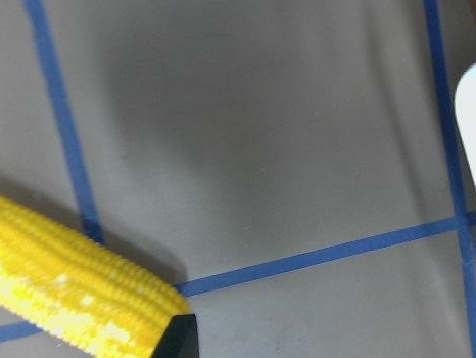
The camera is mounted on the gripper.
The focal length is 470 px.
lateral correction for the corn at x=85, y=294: left
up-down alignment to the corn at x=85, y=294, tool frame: 27 millimetres down
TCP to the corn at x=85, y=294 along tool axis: 86 millimetres
